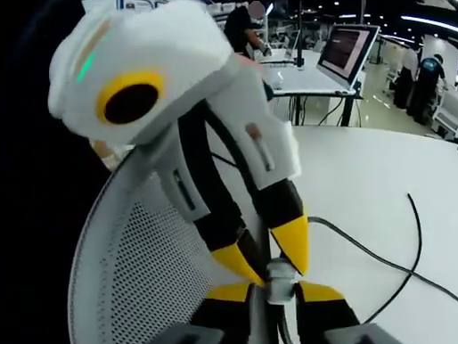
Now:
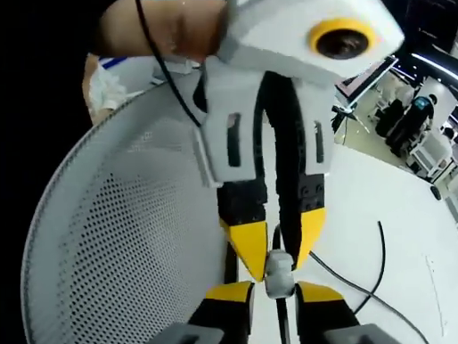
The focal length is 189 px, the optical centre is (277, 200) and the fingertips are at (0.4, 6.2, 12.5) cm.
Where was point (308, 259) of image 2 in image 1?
[341, 244]
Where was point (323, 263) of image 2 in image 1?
[357, 246]
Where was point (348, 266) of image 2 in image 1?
[383, 245]
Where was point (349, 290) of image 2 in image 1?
[388, 271]
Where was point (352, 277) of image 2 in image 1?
[389, 256]
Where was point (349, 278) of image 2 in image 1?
[387, 257]
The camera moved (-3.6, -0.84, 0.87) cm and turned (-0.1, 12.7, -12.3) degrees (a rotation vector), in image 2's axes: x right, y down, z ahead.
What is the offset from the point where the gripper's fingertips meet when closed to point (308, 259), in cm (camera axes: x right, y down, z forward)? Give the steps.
Match in image 1: (341, 244)
Lens distortion: small
Corrected for the turn = (341, 244) rotated by (0.1, -12.7, 12.3) degrees = (287, 250)
Disparity in x = 287 − 308 = -21 px
Pixels from centre = 287 − 277 = 10 px
Depth = (focal length × move right − pixels from centre × move ahead) / disparity = (189 × (-3.6) − 10 × 0.87) / (-21) = (-680.4 − 8.7) / (-21) = -689.1 / (-21) = 32.8 cm
Right of the camera ≈ 5.7 cm
Down from the camera ≈ 10.7 cm
Offset = (right, down, depth) − fingertips = (5.7, 10.7, 32.8) − (0.4, 6.2, 12.5) = (5.3, 4.5, 20.3) cm
Between the fingers? no
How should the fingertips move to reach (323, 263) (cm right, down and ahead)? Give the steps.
Match in image 1: (357, 246)
Lens distortion: small
Corrected for the turn = (357, 246) rotated by (0.1, -12.7, 12.3) degrees = (301, 254)
Disparity in x = 301 − 323 = -22 px
Pixels from centre = 301 − 277 = 24 px
Depth = (focal length × move right − pixels from centre × move ahead) / disparity = (189 × (-3.6) − 24 × 0.87) / (-22) = (-680.4 − 20.88) / (-22) = -701.28 / (-22) = 31.9 cm
Right of the camera ≈ 8.3 cm
Down from the camera ≈ 11.3 cm
Offset = (right, down, depth) − fingertips = (8.3, 11.3, 31.9) − (0.4, 6.2, 12.5) = (7.9, 5.1, 19.4) cm
Between the fingers? no
